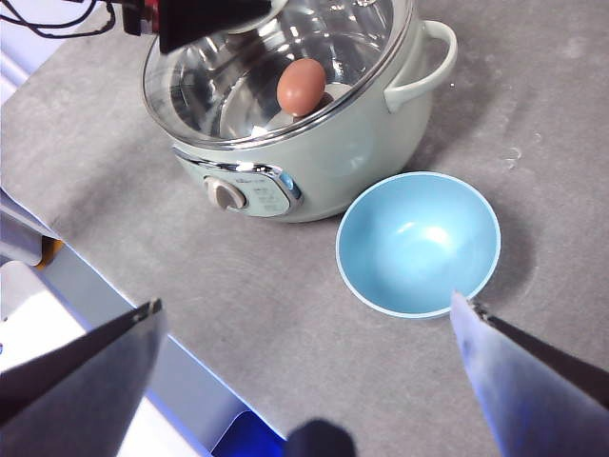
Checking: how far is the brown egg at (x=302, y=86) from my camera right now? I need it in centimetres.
about 39.3 cm
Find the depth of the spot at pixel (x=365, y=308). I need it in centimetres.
about 36.7 cm
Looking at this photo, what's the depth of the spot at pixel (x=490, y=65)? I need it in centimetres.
about 44.4 cm
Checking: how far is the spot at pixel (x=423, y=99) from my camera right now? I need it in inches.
about 14.2 in
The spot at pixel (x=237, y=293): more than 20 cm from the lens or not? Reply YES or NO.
YES
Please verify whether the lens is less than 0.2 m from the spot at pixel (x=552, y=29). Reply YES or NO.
NO
